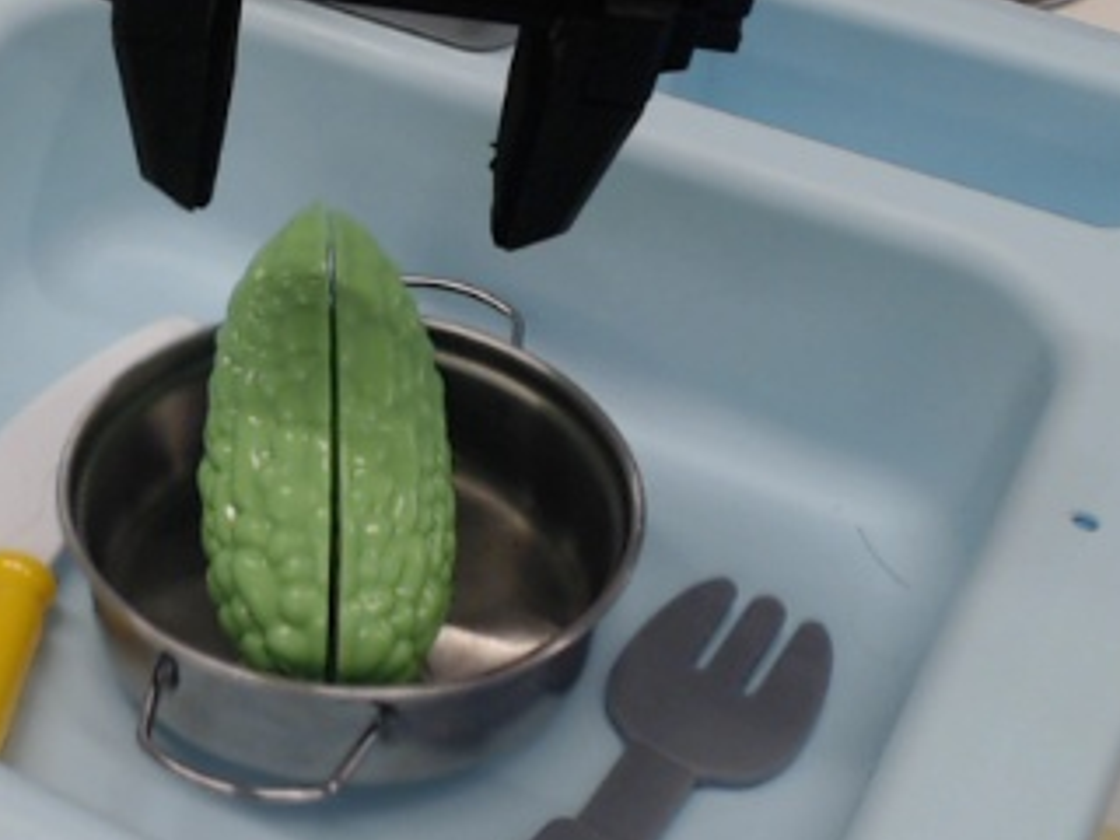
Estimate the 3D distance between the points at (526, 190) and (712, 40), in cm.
3.5
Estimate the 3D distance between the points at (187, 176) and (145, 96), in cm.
1.8
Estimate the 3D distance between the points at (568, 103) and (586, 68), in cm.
0.7
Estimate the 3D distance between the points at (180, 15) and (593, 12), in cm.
5.8
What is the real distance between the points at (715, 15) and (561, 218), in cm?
4.0
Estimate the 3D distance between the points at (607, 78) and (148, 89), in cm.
6.6
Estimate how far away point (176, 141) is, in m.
0.32
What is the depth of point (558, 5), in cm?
30.6
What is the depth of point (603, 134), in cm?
31.2
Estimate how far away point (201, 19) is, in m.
0.30
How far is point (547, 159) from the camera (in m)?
0.32
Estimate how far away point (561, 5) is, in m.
0.30
